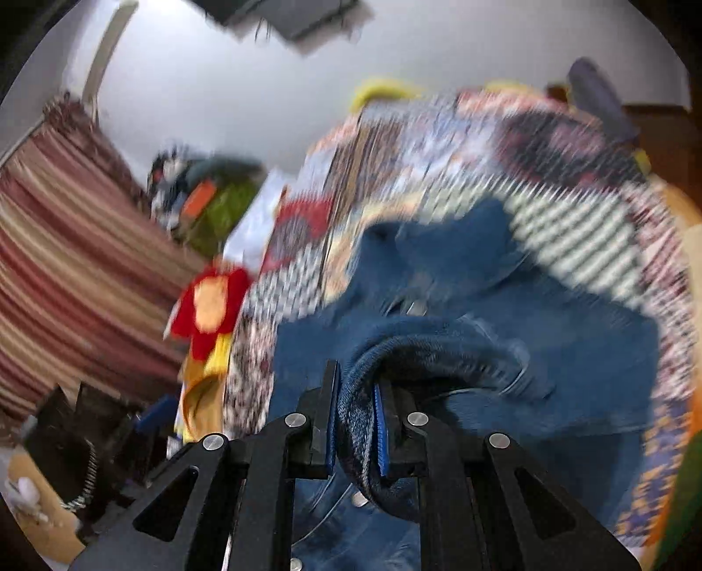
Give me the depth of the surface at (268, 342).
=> ~47.1 centimetres.
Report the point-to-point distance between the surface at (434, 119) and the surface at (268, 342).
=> ~56.7 centimetres.
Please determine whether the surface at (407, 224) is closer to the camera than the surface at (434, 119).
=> Yes.
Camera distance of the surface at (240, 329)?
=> ~47.6 centimetres.
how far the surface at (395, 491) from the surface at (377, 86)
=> ~148.3 centimetres.
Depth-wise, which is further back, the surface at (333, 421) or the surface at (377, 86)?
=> The surface at (377, 86).
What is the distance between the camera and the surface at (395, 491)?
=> ~9.3 centimetres.
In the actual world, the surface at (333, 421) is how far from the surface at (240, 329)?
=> ~44.8 centimetres.
